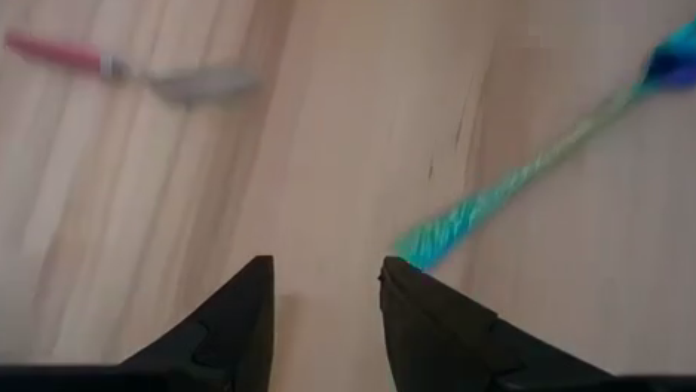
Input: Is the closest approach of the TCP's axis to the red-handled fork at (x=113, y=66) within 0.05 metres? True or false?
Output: False
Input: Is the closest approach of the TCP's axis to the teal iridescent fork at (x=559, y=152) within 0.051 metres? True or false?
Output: False
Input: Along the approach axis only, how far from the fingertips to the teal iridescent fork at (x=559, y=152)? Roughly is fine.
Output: The approach depth from the fingertips to the teal iridescent fork at (x=559, y=152) is about 0.12 metres.
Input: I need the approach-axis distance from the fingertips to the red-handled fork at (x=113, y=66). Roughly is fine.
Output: Depth-wise, along the approach, the red-handled fork at (x=113, y=66) lies in front of the fingers by 0.21 metres.
